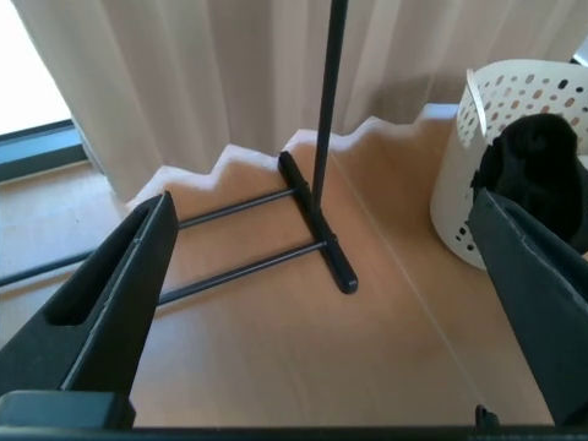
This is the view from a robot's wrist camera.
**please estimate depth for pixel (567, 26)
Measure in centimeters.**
109.6 cm.

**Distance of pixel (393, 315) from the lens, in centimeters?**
84.8 cm.

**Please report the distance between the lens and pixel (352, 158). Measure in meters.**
1.093 m.

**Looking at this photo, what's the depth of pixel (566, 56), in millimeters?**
1184 mm.

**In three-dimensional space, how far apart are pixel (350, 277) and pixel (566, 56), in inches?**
38.4 in.

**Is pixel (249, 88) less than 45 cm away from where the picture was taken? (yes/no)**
No.

